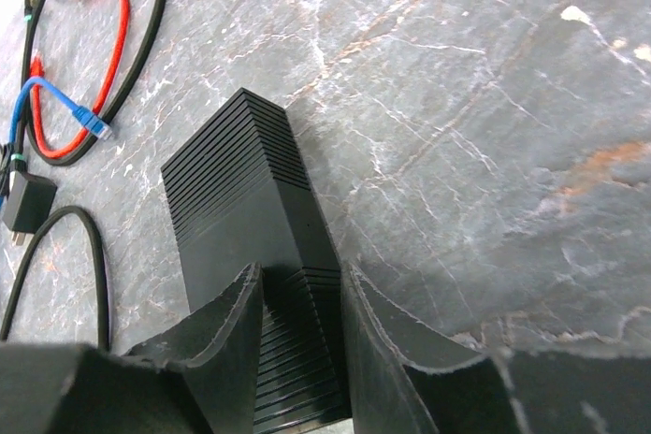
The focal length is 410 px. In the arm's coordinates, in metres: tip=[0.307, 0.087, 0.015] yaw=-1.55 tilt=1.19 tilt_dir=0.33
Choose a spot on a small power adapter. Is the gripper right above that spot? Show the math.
Small power adapter: pixel (34, 191)
Going straight down, the gripper lands at: (302, 272)
Error right in the image ≈ -0.305 m
Error up in the image ≈ 0.088 m
Image right, in the arm's axes = (cos(yaw), sin(yaw)) = (cos(-1.55), sin(-1.55)) = (0.021, -1.000)
Image up, in the arm's axes = (-sin(yaw), cos(yaw)) = (1.000, 0.021)
Move = error right × image right + error up × image up = -0.305 × (0.021, -1.000) + 0.088 × (1.000, 0.021) = (0.082, 0.307) m
Goal = tip + move = (0.307, 0.087) + (0.082, 0.307) = (0.389, 0.394) m
Distance to move = √(0.082² + 0.307²) = 0.318 m
Lined up (within 0.02 m)? 0.318 ≥ 0.02, so no
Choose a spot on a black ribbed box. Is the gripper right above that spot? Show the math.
Black ribbed box: pixel (245, 215)
Going straight down, the gripper lands at: (302, 272)
Error right in the image ≈ -0.025 m
Error up in the image ≈ 0.025 m
Image right, in the arm's axes = (cos(yaw), sin(yaw)) = (cos(-1.55), sin(-1.55)) = (0.021, -1.000)
Image up, in the arm's axes = (-sin(yaw), cos(yaw)) = (1.000, 0.021)
Move = error right × image right + error up × image up = -0.025 × (0.021, -1.000) + 0.025 × (1.000, 0.021) = (0.024, 0.026) m
Goal = tip + move = (0.307, 0.087) + (0.024, 0.026) = (0.331, 0.113) m
Distance to move = √(0.024² + 0.026²) = 0.035 m
Lined up (within 0.02 m)? 0.035 ≥ 0.02, so no
